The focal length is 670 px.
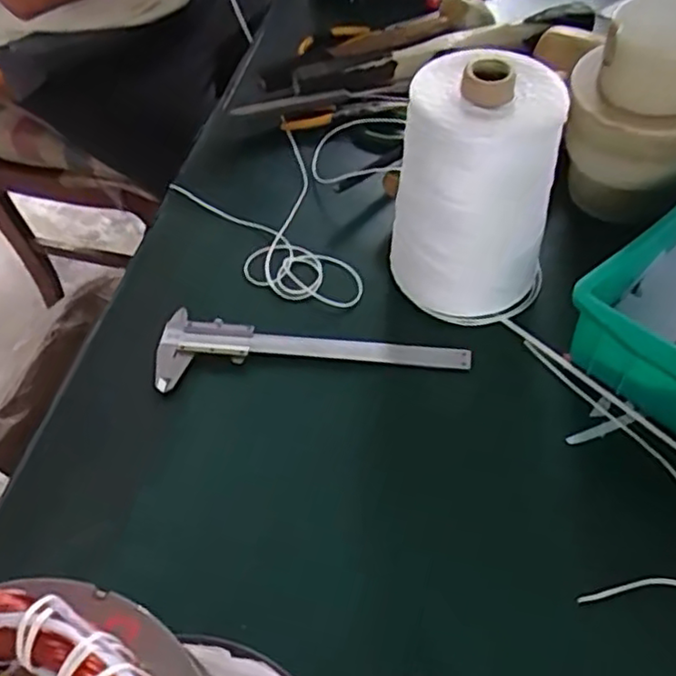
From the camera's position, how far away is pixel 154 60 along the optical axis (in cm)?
99.0

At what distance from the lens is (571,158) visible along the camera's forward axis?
0.510 meters

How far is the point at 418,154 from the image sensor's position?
1.392 ft

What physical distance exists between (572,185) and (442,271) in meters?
0.151

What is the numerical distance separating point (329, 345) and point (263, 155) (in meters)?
0.266

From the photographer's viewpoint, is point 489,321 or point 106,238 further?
point 106,238

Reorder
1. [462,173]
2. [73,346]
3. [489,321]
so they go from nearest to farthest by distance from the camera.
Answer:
[462,173]
[489,321]
[73,346]

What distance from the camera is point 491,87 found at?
393 mm

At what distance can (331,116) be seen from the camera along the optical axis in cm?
64.5

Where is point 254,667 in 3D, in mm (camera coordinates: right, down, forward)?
(-44, 175, 356)

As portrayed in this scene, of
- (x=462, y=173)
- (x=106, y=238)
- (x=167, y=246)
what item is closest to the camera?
(x=462, y=173)

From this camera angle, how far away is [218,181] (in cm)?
67.7

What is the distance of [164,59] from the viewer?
0.985m

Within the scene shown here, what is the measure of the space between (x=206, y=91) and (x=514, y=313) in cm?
67.3

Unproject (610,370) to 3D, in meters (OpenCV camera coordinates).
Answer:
(0.180, 0.021, 0.444)

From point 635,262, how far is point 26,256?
1.282m

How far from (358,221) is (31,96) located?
0.743m

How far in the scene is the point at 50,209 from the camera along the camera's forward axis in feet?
5.735

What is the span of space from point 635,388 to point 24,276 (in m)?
1.532

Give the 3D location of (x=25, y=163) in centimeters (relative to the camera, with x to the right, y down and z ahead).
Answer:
(-53.1, -29.8, 113.9)

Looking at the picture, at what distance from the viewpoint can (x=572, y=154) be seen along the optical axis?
0.507 metres

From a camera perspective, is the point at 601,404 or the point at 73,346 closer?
the point at 601,404

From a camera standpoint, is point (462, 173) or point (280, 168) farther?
point (280, 168)
